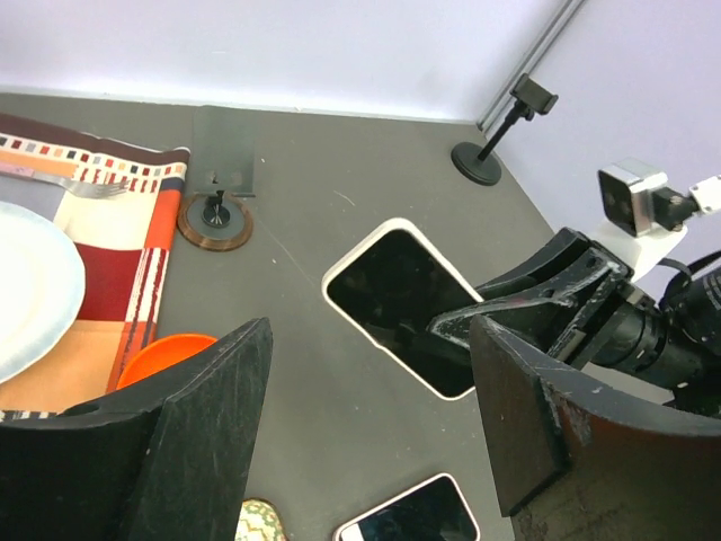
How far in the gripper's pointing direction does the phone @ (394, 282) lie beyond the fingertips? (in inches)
~3.9 inches
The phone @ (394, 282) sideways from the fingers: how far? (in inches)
0.7 inches right
